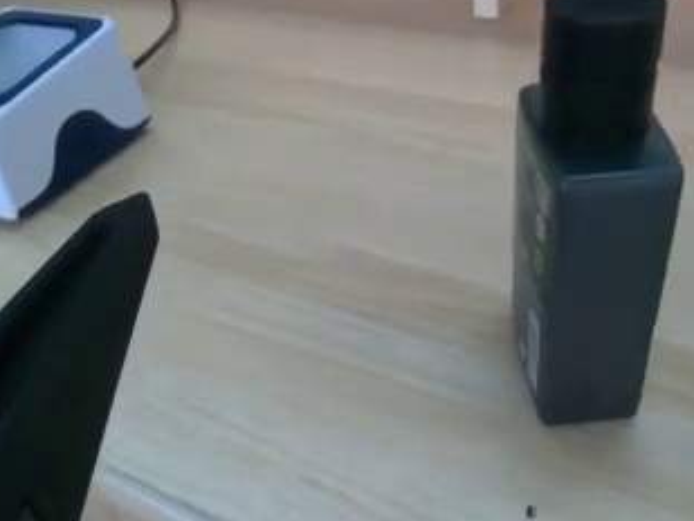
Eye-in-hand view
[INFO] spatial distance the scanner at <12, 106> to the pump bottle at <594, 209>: 11.9 in
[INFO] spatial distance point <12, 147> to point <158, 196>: 3.0 in
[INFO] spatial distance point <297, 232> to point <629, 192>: 7.8 in
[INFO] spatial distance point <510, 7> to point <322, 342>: 13.2 in
